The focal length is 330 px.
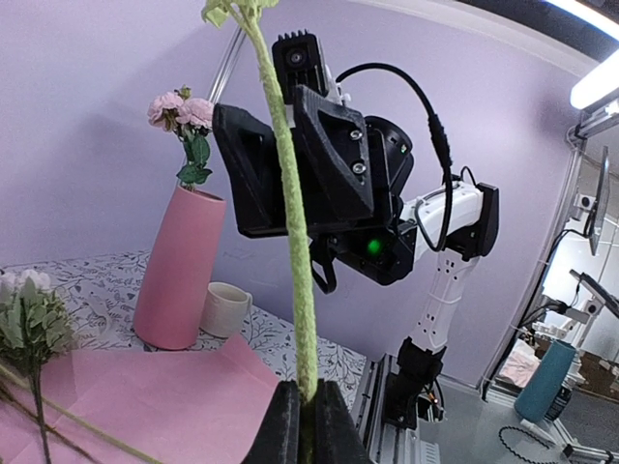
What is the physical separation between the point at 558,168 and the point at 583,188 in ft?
0.29

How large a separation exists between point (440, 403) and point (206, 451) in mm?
512

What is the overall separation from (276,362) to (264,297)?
309 millimetres

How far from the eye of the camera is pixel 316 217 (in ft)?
0.62

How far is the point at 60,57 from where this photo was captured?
447 mm

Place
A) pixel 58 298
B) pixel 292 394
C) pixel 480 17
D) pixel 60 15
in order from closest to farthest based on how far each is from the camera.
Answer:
pixel 292 394, pixel 58 298, pixel 60 15, pixel 480 17

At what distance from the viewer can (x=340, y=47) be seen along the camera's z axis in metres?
0.83

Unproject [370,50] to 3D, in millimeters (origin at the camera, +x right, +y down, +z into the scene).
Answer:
(178, -485, 806)

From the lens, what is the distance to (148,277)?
19.47 inches

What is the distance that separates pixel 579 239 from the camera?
638mm

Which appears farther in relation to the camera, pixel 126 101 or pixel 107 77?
pixel 126 101

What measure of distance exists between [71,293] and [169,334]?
0.24m

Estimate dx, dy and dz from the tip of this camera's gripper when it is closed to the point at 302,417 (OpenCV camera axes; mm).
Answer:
(-1, -2, -16)

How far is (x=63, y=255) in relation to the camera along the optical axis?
62.8 centimetres

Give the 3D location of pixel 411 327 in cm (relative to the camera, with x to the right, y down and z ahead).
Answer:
(27.3, 25.9, 80.0)

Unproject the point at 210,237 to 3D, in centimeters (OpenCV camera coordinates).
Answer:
(-15.0, 1.6, 50.3)

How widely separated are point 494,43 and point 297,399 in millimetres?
977

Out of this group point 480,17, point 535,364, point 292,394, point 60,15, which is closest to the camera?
point 292,394

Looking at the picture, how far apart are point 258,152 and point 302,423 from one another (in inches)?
5.64

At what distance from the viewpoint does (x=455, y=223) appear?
1.350 ft

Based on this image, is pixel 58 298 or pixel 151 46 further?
pixel 151 46

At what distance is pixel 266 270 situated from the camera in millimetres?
905

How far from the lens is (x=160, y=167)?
859 millimetres

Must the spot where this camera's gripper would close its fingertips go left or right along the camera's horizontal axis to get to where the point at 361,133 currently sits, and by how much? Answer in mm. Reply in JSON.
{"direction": "right", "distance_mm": 31}

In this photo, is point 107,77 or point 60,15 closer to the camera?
point 60,15

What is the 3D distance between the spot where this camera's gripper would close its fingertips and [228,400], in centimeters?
42.6

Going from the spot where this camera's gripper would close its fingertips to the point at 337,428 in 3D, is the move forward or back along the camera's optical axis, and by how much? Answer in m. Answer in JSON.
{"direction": "back", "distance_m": 0.028}
